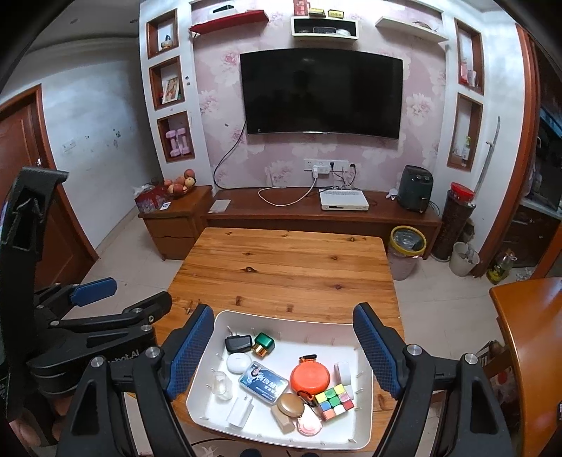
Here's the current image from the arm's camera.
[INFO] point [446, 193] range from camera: 53.4 in
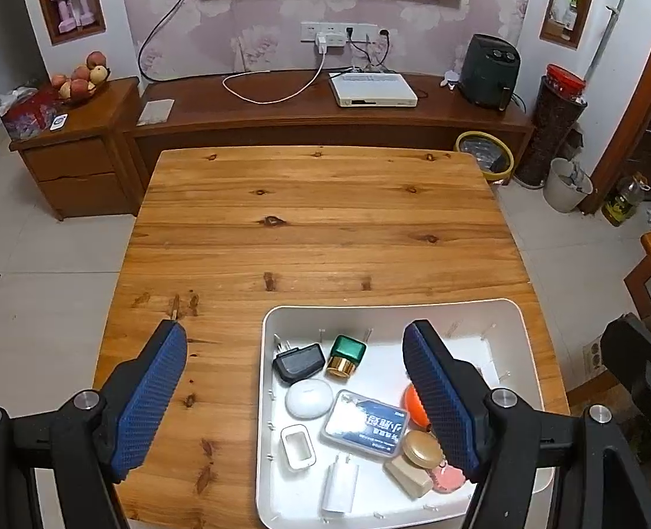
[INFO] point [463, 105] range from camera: 54.1 in
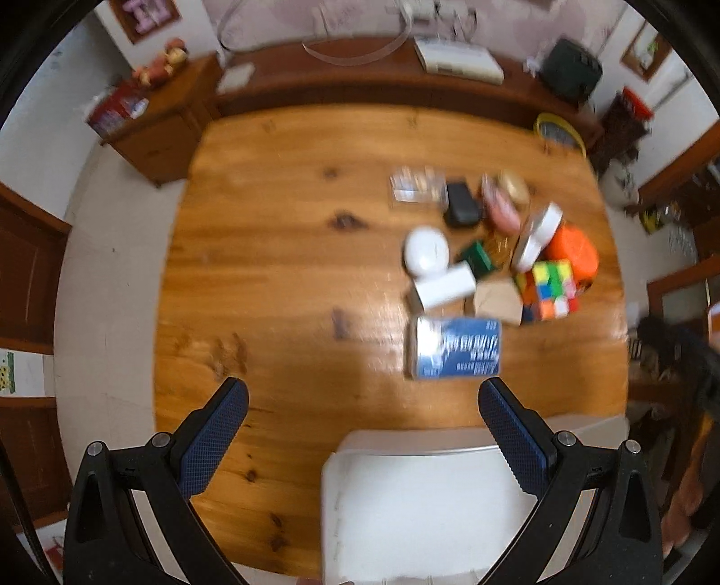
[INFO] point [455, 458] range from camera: 9.7 in
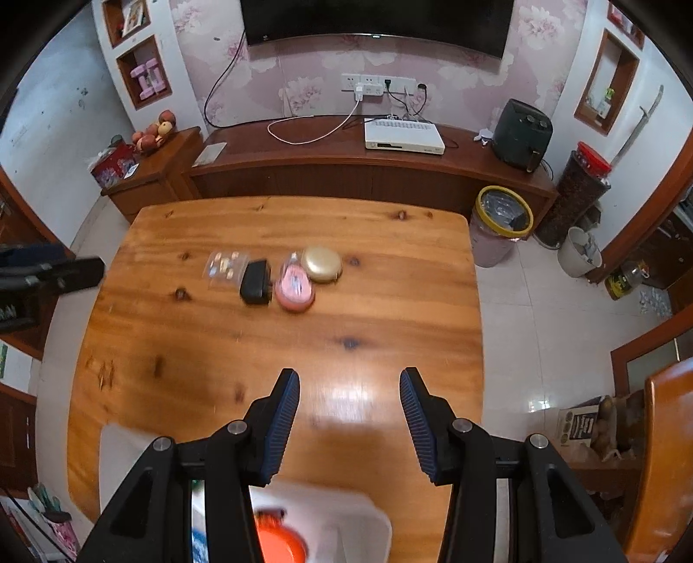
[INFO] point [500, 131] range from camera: 33.6 in
